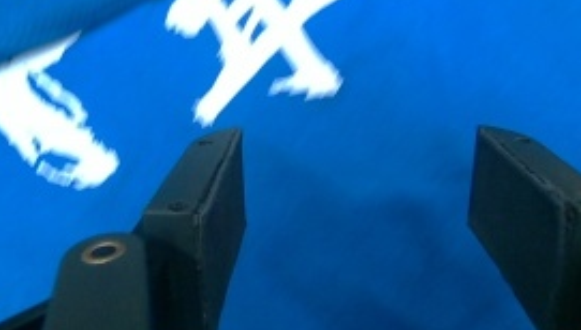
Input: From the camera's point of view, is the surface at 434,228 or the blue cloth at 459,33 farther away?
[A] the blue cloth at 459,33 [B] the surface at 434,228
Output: [A]
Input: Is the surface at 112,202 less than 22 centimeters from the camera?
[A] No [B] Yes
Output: [B]
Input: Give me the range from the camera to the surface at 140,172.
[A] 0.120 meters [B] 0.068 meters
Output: [A]
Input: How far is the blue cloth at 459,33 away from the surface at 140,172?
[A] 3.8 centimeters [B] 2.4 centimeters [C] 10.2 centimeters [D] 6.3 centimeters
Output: [C]
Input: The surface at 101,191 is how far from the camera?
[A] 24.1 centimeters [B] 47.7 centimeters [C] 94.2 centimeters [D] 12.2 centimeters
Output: [D]
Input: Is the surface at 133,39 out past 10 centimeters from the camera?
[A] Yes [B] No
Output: [A]
